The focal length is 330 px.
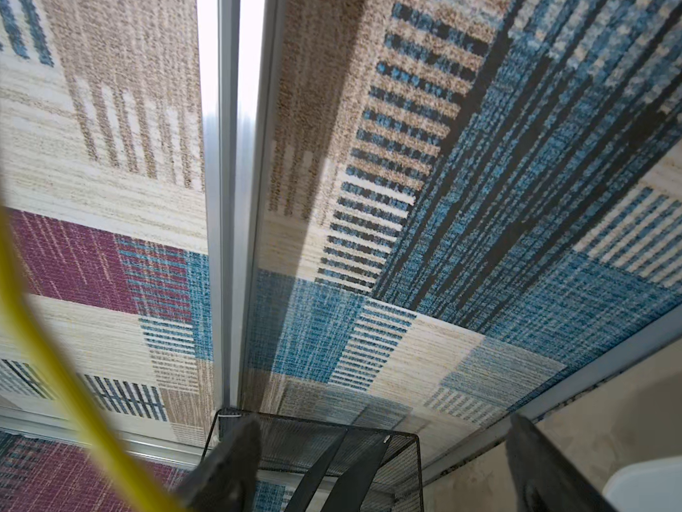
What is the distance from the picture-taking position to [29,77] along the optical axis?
0.25 m

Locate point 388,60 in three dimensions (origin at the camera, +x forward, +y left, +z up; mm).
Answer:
(202, -31, 114)

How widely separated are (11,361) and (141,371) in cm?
19.7

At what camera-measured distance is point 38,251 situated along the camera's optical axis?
0.37 metres

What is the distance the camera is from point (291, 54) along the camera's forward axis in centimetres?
21.0

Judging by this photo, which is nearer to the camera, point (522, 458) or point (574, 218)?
point (522, 458)

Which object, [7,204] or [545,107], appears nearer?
[545,107]

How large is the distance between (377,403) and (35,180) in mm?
473

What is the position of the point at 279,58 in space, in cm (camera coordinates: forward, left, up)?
(21.3, 3.7, 11.7)

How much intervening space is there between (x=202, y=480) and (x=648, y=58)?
0.27 m

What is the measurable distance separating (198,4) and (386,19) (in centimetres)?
9.9

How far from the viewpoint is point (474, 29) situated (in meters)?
0.18

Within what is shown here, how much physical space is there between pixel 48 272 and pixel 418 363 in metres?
0.43

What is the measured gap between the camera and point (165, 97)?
9.52 inches

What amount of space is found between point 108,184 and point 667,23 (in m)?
0.40

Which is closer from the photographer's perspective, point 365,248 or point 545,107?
point 545,107

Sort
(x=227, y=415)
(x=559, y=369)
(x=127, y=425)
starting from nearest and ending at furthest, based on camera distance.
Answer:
(x=559, y=369) → (x=227, y=415) → (x=127, y=425)

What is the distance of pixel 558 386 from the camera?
38.1 centimetres

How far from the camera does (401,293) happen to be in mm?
348

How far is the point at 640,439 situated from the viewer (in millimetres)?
256

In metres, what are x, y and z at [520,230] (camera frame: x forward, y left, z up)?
(0.264, -0.155, 0.020)

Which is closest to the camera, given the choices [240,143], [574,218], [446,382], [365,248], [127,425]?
[240,143]

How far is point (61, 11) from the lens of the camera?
214 mm
